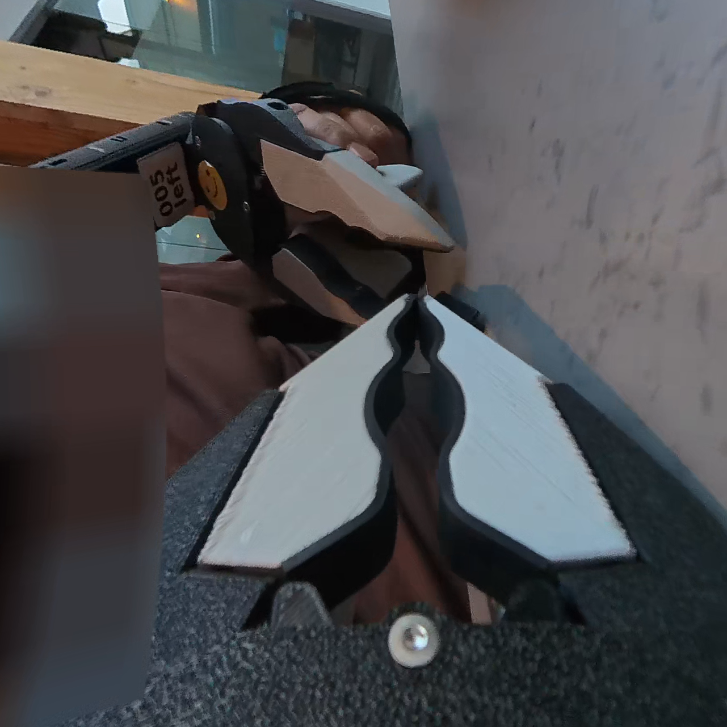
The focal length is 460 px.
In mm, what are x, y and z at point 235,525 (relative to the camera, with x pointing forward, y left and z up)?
(72, 19, -24)

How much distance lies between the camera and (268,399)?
97 millimetres

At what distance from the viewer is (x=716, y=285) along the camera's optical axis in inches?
2.63

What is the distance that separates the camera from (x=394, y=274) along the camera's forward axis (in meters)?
0.244

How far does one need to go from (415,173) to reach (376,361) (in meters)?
0.140

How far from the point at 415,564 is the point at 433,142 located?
0.237m

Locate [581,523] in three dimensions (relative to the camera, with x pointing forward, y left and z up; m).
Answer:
(0.066, -0.033, -0.024)

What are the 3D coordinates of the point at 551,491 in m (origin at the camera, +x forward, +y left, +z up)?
(0.072, -0.031, -0.021)

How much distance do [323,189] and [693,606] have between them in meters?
0.180

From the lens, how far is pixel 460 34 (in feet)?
0.631

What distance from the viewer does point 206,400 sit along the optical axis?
0.340 metres

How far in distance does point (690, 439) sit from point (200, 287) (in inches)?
17.43

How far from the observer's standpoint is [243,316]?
0.416 m

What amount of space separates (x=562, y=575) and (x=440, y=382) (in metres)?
0.049

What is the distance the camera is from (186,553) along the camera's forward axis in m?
0.069

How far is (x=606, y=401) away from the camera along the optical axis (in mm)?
92

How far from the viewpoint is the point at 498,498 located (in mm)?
71
